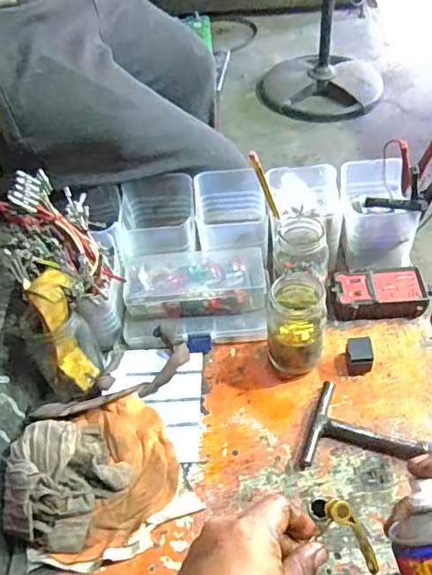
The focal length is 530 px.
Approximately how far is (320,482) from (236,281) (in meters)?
0.25

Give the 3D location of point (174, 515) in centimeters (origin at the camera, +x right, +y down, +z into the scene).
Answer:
(-3.8, 21.2, 47.8)

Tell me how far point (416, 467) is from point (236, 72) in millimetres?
1871

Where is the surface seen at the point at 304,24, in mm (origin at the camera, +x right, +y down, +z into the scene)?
(372, -1080, 2283)

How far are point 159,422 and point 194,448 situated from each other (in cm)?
4.8

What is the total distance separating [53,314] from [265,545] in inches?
11.24

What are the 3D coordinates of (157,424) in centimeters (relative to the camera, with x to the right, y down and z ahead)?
(-6.0, 14.3, 54.4)

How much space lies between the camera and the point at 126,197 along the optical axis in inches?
27.41

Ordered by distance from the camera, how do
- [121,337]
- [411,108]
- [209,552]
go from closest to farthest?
[209,552] → [121,337] → [411,108]

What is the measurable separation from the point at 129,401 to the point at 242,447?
0.13 meters

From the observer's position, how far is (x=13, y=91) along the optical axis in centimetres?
58.7

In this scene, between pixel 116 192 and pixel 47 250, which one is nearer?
pixel 47 250

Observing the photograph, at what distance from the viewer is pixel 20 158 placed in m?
0.61

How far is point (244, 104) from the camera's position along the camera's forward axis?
1.90 metres

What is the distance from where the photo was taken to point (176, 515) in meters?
0.48

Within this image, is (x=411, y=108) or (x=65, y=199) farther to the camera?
(x=411, y=108)

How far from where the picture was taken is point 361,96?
1.82 meters

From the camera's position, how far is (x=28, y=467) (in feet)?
1.53

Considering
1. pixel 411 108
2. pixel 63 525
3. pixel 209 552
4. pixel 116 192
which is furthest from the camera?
pixel 411 108

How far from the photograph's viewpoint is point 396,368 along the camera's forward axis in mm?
565

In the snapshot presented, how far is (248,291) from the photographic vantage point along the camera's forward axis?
0.62m

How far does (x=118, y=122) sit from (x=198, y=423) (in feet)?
1.16
